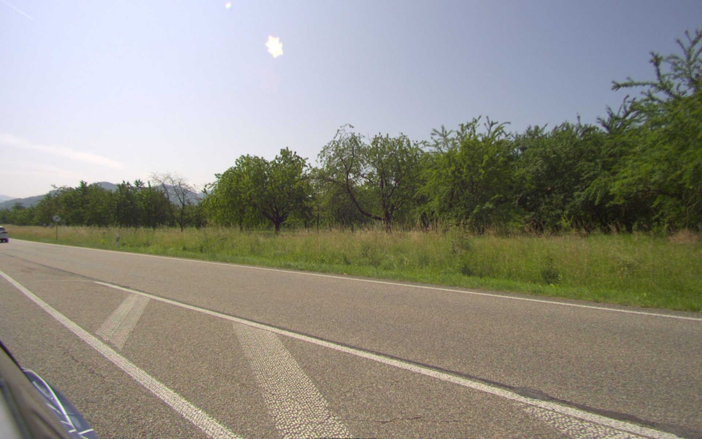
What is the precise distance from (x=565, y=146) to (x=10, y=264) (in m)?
28.5

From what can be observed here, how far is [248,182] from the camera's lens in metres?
26.6

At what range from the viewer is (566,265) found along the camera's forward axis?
9504mm

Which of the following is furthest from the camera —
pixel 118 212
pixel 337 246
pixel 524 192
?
pixel 118 212

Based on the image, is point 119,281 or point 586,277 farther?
point 119,281

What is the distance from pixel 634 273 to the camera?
8.48m

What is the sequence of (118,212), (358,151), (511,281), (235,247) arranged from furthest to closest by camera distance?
(118,212) → (358,151) → (235,247) → (511,281)

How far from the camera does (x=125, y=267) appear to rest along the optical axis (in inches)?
513

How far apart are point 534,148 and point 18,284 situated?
25.9 meters

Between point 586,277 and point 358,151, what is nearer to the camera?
point 586,277

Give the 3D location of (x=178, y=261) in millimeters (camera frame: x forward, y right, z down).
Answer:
(15003, -6869, 1722)

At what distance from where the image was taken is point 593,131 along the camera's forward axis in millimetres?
20849

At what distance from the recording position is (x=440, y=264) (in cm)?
1125

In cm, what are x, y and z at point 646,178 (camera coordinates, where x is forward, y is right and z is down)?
(1198, 988, -126)

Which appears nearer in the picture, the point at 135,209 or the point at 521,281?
the point at 521,281

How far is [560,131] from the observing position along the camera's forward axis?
23.4 meters

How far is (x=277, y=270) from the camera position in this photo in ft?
37.6

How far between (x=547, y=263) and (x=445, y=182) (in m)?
10.4

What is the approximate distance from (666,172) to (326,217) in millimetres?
30320

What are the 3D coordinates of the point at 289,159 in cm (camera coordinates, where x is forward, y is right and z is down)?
(3085, -476, -486)

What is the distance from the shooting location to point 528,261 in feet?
33.1

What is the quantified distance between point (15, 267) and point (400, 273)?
1427 cm

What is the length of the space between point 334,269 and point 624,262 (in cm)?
747
